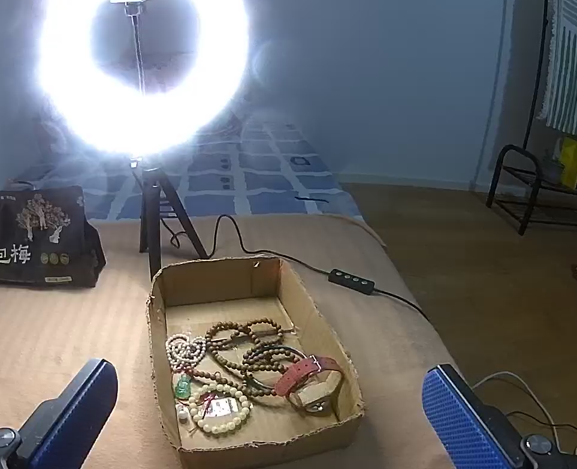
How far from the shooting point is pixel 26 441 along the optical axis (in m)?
0.058

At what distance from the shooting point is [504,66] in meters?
1.729

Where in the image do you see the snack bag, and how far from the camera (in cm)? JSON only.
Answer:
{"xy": [30, 236], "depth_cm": 46.0}

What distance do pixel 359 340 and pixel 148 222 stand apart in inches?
12.87

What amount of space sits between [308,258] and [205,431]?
1.186 ft

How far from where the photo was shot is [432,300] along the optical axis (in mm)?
1105

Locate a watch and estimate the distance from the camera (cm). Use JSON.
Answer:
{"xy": [315, 380], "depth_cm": 34.8}

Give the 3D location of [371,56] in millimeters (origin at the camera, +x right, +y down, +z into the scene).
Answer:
(420, -889, 1657)

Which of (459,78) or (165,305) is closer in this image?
(165,305)

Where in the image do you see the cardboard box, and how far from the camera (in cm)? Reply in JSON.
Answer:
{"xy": [305, 318], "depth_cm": 42.5}

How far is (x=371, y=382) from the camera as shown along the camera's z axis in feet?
1.273

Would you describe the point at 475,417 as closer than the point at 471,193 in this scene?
Yes

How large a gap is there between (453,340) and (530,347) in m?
0.269

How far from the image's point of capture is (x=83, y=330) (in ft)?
1.361

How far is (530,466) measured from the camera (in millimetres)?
56

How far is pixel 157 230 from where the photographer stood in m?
0.494

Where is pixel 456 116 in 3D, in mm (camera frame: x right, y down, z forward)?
(951, -673, 1859)

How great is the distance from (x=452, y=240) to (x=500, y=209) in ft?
2.145

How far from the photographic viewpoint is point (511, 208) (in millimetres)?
1838

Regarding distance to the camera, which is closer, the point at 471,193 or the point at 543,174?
the point at 543,174

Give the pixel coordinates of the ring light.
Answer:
(144, 53)
